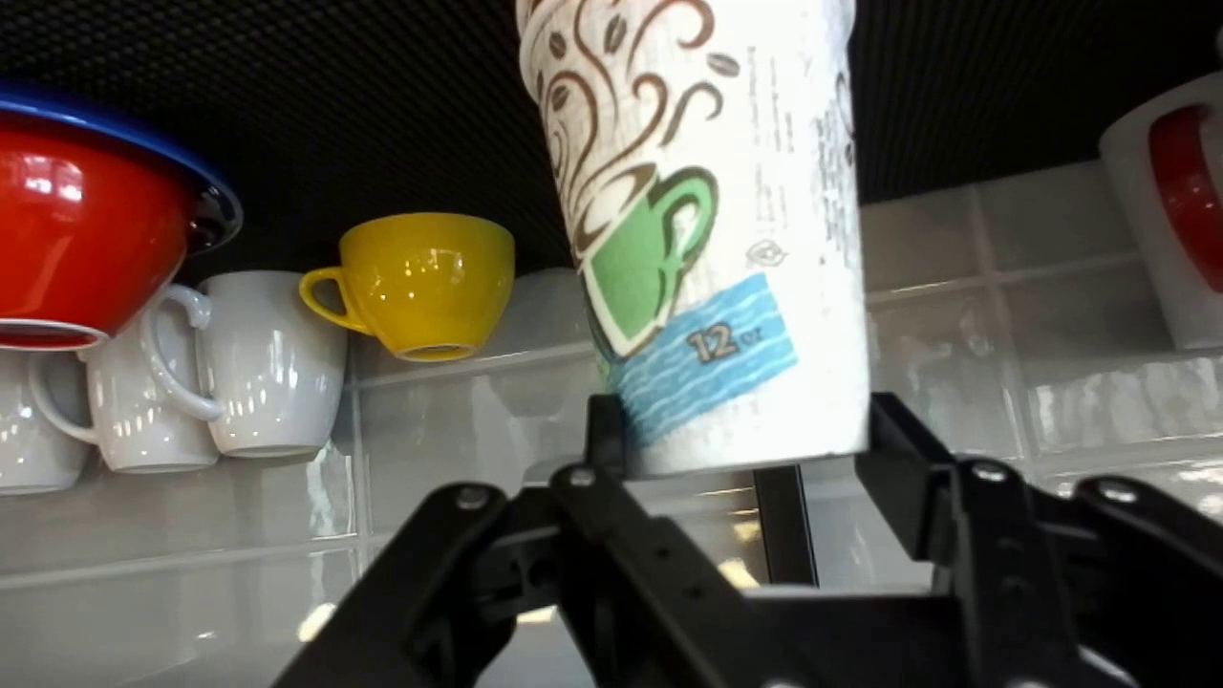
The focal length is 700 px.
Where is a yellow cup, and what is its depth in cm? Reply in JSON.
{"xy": [430, 282], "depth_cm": 35.0}
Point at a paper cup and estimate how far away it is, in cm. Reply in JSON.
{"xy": [716, 240], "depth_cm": 14.1}
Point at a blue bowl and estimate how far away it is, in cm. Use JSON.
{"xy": [104, 119], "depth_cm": 20.5}
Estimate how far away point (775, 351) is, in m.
0.142
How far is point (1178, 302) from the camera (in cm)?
31.7
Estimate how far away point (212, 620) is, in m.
0.478
